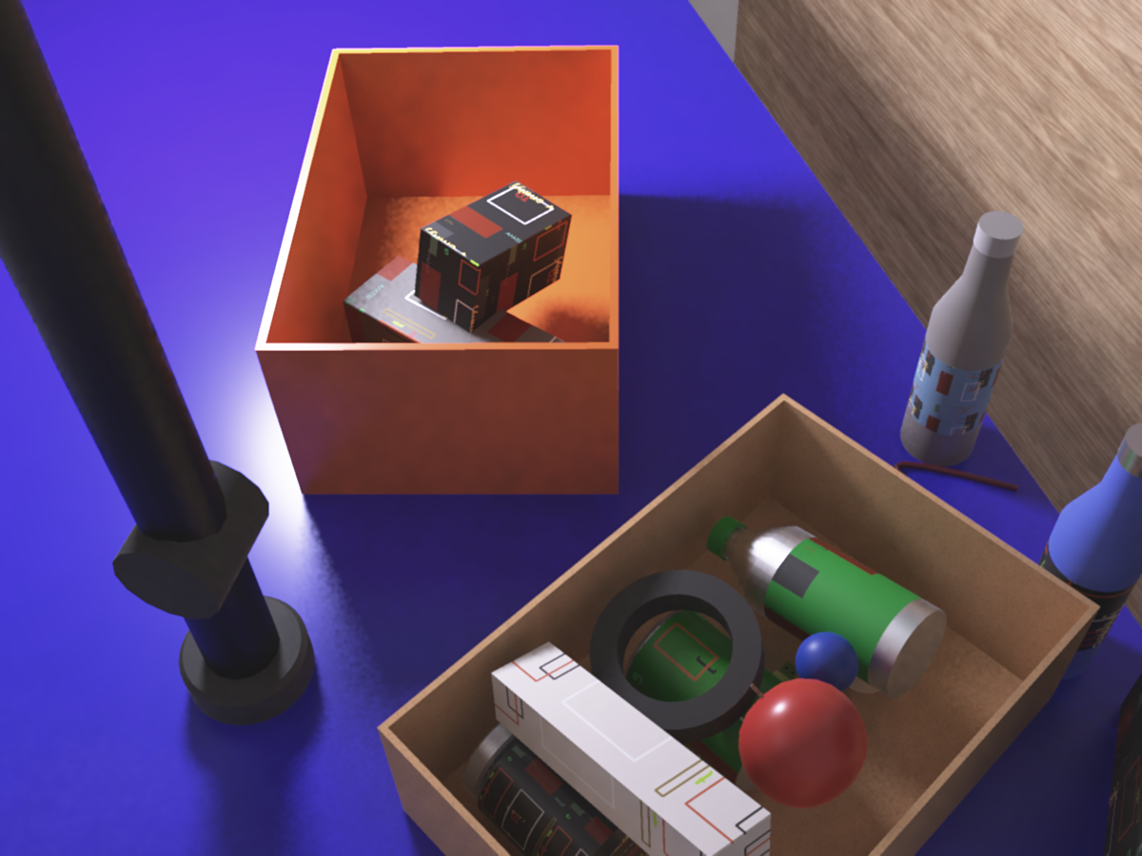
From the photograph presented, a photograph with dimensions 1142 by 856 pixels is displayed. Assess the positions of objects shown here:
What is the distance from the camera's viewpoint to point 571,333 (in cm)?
113.3

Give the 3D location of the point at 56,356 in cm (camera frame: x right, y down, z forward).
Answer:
(-26.0, -3.6, 63.5)

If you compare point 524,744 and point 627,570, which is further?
point 627,570

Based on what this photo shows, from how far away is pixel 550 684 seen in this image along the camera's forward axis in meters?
0.77

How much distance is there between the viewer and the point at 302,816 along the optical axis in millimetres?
848

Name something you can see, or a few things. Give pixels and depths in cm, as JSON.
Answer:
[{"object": "box", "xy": [491, 255], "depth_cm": 100.1}]

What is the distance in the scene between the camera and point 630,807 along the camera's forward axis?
0.70 metres

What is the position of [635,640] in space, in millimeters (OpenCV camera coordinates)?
(47, 157, 925)

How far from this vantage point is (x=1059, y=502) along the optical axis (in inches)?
63.99

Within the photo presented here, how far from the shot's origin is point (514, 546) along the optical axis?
3.238 feet

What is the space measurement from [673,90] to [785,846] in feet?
2.78

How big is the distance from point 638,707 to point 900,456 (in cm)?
36.5

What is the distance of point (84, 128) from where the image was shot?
136.1cm

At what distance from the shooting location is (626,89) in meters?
1.38

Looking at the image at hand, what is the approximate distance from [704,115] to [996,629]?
0.68m

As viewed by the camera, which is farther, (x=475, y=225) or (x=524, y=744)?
(x=475, y=225)

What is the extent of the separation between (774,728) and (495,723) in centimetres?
22.0
